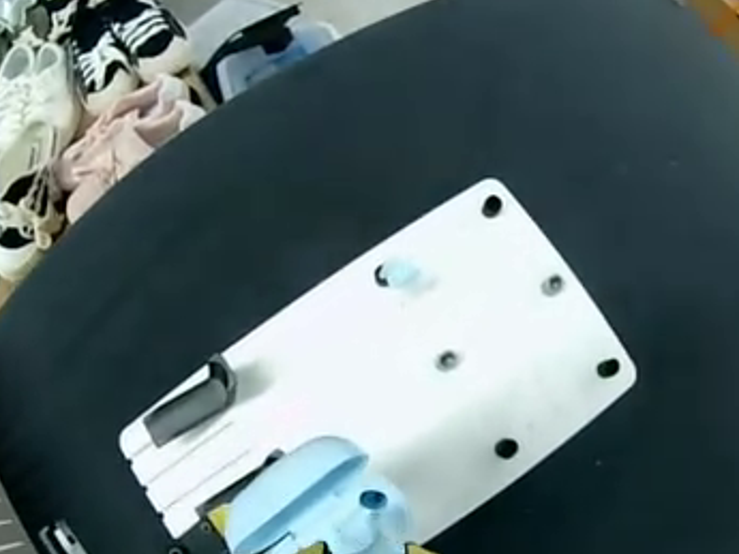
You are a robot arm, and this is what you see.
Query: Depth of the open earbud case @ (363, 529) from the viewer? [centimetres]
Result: 9.9 cm
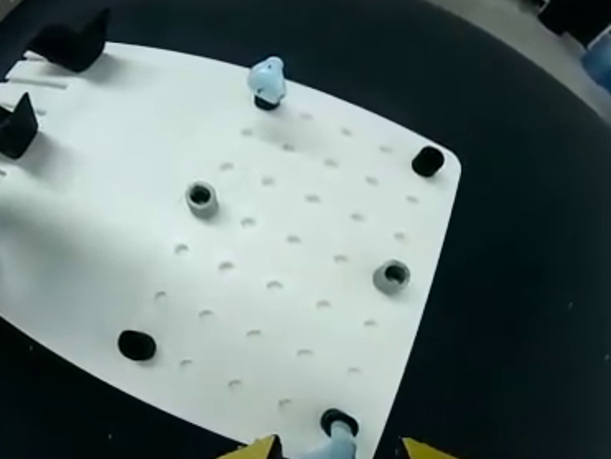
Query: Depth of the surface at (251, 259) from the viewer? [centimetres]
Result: 13.4 cm
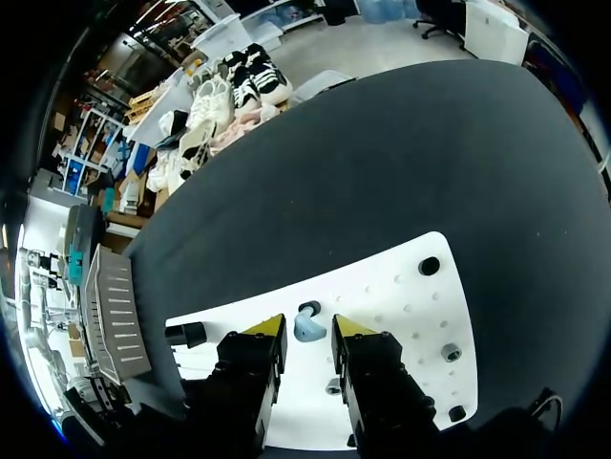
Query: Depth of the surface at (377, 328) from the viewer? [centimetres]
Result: 11.5 cm
